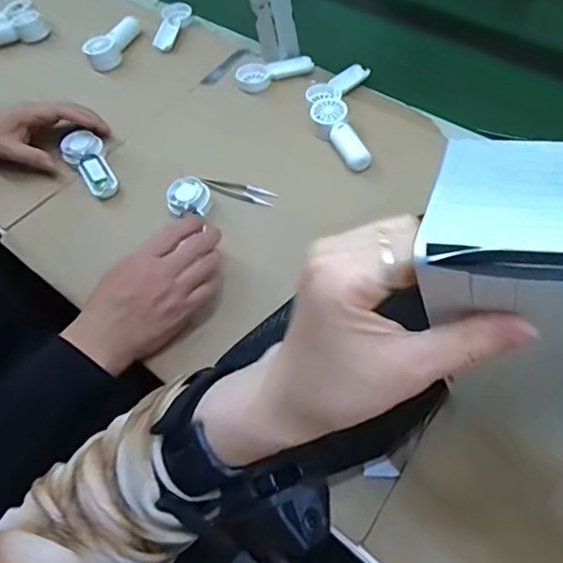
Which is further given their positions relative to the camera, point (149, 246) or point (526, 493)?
point (149, 246)

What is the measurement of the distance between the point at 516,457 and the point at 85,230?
1.870ft

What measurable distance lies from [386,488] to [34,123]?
58.4cm

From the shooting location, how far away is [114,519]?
322 millimetres

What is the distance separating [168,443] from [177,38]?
682 mm

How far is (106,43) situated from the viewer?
2.482 ft

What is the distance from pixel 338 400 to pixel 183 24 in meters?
0.765

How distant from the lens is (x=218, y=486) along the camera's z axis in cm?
30.5

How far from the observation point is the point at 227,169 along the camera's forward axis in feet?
2.390

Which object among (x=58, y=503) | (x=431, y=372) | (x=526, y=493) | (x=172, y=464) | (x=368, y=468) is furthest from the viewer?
(x=368, y=468)

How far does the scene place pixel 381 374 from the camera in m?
0.207

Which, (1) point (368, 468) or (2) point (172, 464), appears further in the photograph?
(1) point (368, 468)

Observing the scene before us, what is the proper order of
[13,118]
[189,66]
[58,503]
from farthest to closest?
[189,66]
[13,118]
[58,503]

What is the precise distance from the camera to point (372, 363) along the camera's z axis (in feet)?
0.677

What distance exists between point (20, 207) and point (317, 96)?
383mm

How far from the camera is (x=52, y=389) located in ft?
2.043

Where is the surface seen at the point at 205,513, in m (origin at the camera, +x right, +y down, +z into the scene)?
(-0.037, 0.120, 0.315)

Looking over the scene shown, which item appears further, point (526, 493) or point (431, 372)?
point (526, 493)

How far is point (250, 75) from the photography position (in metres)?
0.703

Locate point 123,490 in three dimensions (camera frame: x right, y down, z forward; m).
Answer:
(-0.078, 0.104, 0.309)

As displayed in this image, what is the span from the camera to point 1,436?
1.988ft

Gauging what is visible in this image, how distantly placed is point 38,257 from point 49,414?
0.185 m

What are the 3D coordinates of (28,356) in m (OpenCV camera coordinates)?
(-0.235, 0.062, 0.554)
